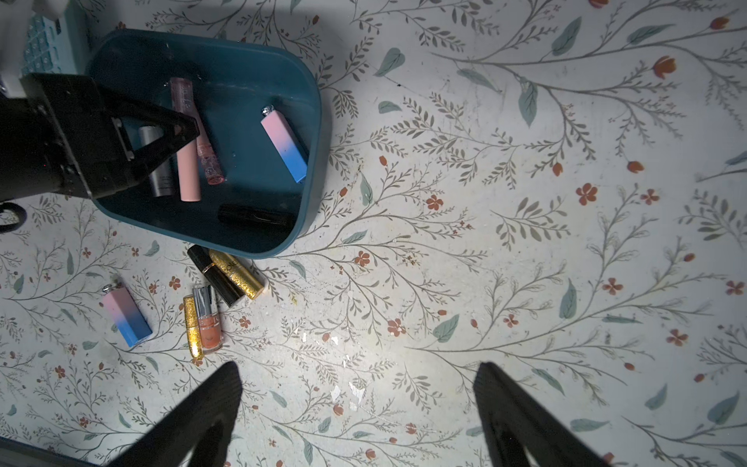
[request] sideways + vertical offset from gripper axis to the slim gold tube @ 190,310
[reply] Left 204 millimeters, down 130 millimeters.
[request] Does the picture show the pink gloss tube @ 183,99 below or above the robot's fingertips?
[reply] Above.
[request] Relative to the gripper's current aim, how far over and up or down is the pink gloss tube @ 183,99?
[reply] Left 192 millimeters, up 78 millimeters.
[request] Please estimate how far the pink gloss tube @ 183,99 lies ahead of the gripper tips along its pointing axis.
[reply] 241 millimeters.
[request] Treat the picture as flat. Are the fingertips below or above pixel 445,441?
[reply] Above.
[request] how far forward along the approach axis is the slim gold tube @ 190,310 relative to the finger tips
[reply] 172 millimeters.
